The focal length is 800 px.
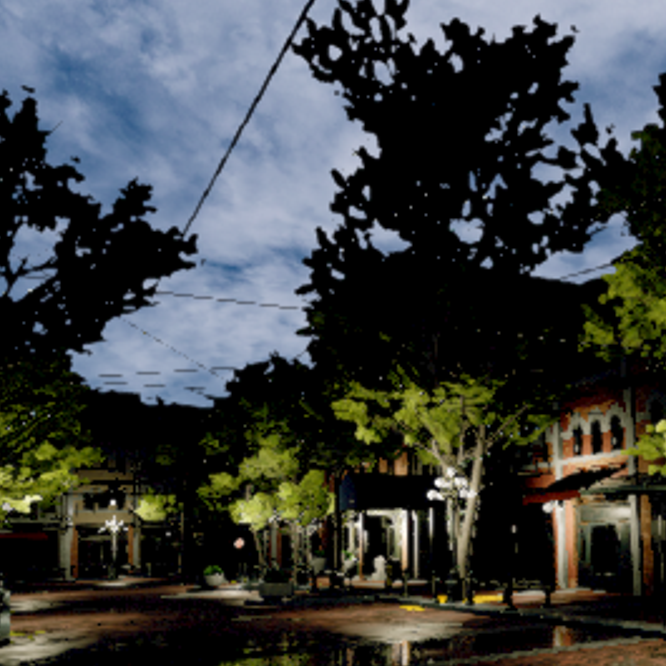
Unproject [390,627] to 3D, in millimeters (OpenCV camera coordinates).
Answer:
(1290, 6585, 17110)

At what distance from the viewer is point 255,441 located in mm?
38427

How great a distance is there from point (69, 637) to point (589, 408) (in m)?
15.7

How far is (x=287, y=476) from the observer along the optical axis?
123 feet

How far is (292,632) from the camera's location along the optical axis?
17192 millimetres

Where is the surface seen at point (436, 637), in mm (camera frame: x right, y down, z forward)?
(1995, 5981, 14860)

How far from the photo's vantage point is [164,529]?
57.1 metres

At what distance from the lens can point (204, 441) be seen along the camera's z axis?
4211cm

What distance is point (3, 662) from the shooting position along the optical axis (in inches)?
589

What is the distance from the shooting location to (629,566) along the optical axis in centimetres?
2200

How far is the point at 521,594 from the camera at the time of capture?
22657mm

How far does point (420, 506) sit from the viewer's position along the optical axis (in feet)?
98.2

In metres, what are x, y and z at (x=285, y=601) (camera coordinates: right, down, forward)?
(-1.36, 8.43, 24.53)
